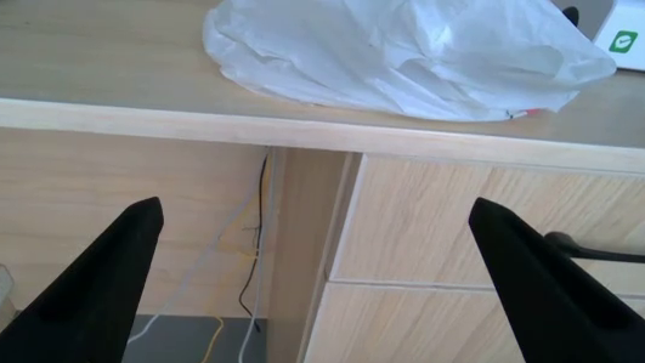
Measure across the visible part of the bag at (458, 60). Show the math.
True size ≈ 24.5 cm
Edges: (214, 60), (614, 60)
Size in pixels = 614 - 214 = 400 px
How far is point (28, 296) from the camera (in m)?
1.093
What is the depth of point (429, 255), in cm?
31.7
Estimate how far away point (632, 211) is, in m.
0.282
